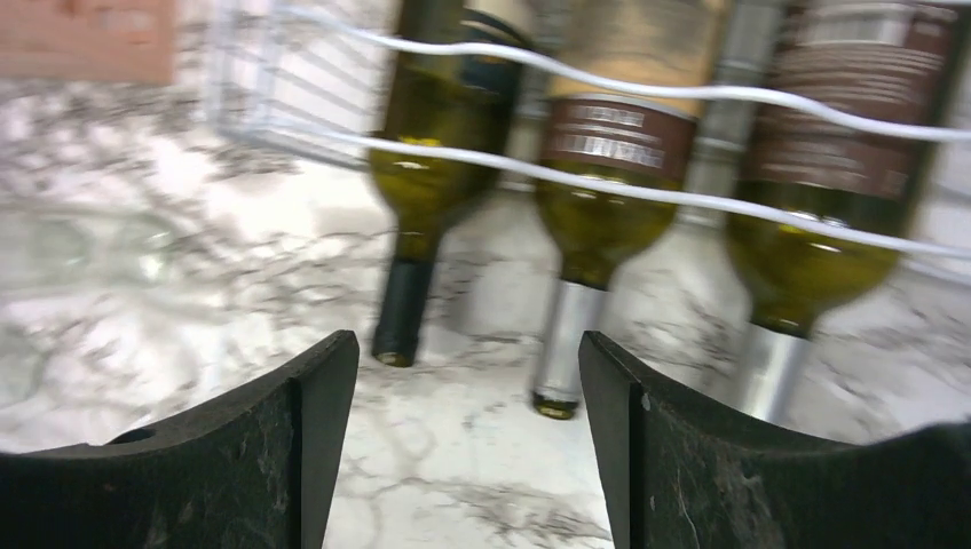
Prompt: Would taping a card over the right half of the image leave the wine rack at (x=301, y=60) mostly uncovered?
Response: yes

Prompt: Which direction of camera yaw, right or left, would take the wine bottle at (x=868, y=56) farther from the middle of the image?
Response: left

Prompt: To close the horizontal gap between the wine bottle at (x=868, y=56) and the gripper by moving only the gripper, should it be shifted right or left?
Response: right

